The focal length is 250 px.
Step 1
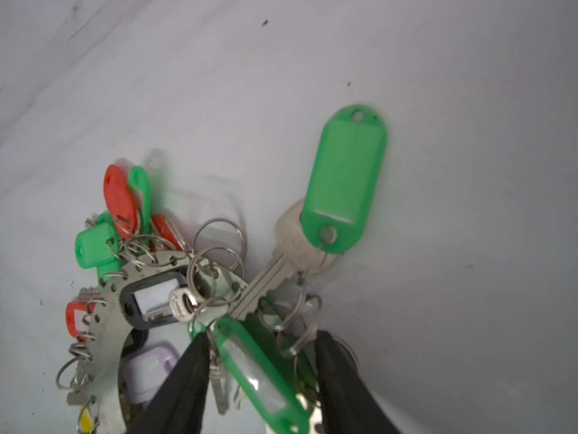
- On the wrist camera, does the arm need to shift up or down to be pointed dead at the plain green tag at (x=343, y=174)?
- up
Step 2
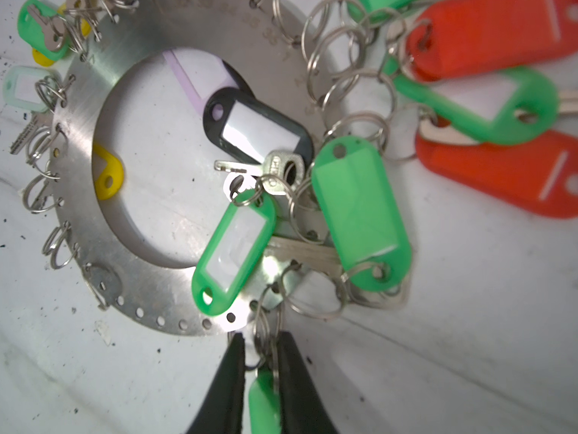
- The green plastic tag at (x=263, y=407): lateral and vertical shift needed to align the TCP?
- right: 0.002 m, then down: 0.011 m
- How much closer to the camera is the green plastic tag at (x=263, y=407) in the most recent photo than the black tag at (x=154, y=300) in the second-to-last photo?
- 0.032 m
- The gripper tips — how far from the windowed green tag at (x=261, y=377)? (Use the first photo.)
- 0.012 m
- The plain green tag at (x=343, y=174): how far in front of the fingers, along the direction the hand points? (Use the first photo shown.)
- 0.017 m
